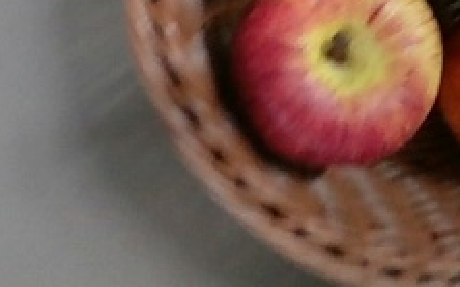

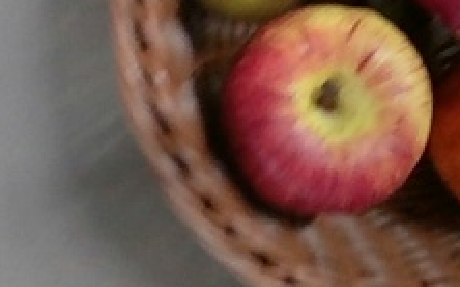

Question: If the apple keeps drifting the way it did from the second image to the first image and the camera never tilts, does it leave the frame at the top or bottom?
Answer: Top

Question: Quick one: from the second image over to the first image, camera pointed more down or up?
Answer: Down

